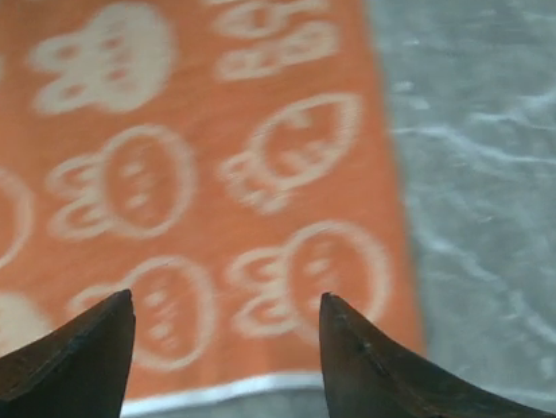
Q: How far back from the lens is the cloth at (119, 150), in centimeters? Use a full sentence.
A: The estimated depth of the cloth at (119, 150) from the camera is 23.7 cm.
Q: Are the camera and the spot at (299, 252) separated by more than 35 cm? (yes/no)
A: No.
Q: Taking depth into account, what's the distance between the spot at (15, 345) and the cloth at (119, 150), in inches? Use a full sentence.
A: The vector from the spot at (15, 345) to the cloth at (119, 150) has a length of 4.1 in.
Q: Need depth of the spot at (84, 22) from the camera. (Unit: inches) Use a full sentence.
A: From the viewpoint of this photo, the spot at (84, 22) is 9.6 in away.
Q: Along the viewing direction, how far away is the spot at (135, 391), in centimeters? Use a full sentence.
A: Looking through the camera, the spot at (135, 391) is about 22.9 cm away.
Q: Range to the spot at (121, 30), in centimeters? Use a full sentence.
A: The spot at (121, 30) appears at a camera distance of 24.2 cm.
